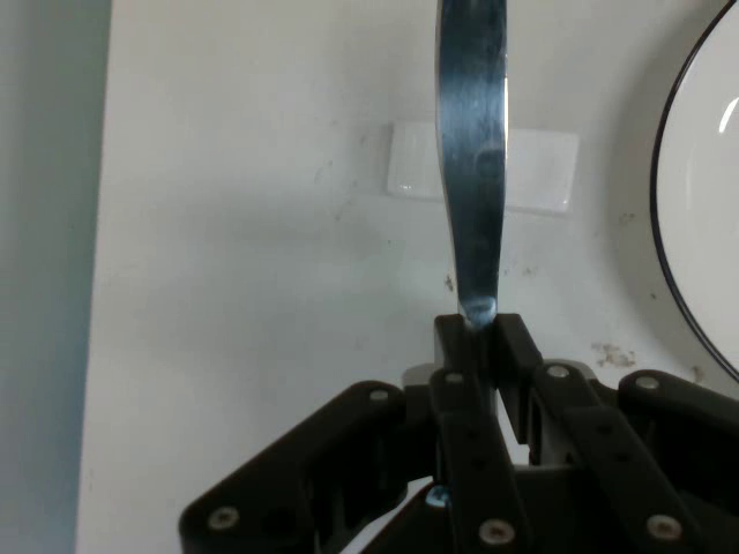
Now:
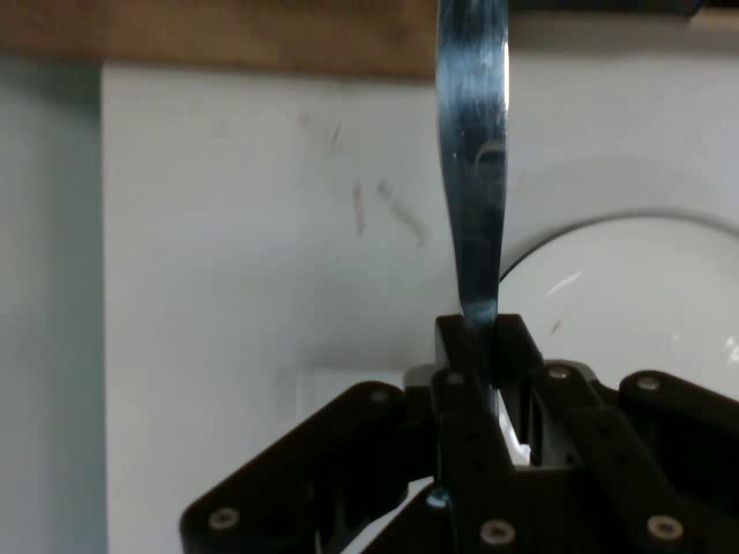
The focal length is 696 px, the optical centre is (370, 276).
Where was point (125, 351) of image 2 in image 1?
[146, 93]
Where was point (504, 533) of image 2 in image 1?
on the gripper
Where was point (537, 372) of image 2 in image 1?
on the gripper
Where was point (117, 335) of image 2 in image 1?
[136, 69]
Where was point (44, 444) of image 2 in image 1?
[19, 213]
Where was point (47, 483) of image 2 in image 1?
[20, 266]
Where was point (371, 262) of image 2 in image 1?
out of view
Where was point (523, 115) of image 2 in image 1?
out of view
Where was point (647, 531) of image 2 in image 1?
on the gripper
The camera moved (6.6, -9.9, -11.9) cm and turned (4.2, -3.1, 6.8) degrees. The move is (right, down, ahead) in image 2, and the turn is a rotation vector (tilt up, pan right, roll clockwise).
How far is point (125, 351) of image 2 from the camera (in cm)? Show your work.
In image 1: (146, 93)
Lens distortion: small
Corrected for the turn = (146, 93) rotated by (-4.2, 3.1, -6.8) degrees = (173, 174)
Parallax in y = 174 - 351 = -177 px
Pixels from centre = 174 - 276 = -102 px
Depth = (focal length · move down - pixels from centre · move ahead) / parallax = (696 · (-9.9) - (-102) · (-11.9)) / (-177) = (-6890.4 - 1213.8) / (-177) = -8104.2 / (-177) = 45.8 cm
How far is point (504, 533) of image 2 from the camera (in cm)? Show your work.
In image 1: it moves with the camera, so can't triangulate
Estimated depth ≈ 9.5 cm
